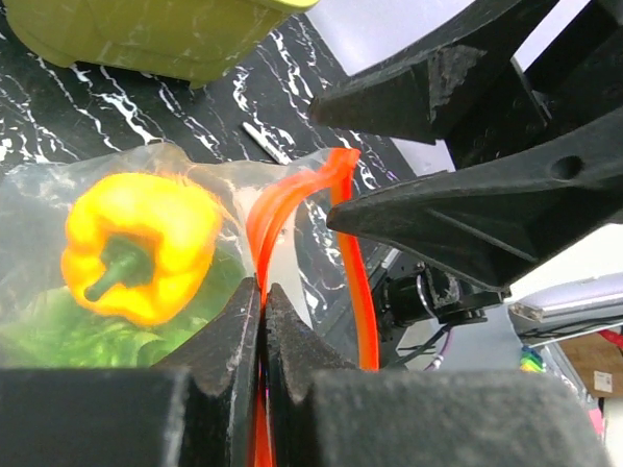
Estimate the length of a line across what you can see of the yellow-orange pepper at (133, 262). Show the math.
Physical span ~ 6.8 cm
Edge pixels: (120, 315), (155, 175)
Span in pixels = sqrt((155 - 120)**2 + (315 - 175)**2) = 144 px
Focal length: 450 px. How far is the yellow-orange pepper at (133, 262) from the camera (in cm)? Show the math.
Depth = focal length * physical span / span in pixels = 450 * 6.8 / 144 = 21.2 cm
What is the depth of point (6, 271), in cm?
33.6
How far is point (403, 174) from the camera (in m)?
0.724
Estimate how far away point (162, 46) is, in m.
0.412
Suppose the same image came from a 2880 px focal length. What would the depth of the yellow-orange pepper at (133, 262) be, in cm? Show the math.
Depth = focal length * physical span / span in pixels = 2880 * 6.8 / 144 = 136.0 cm
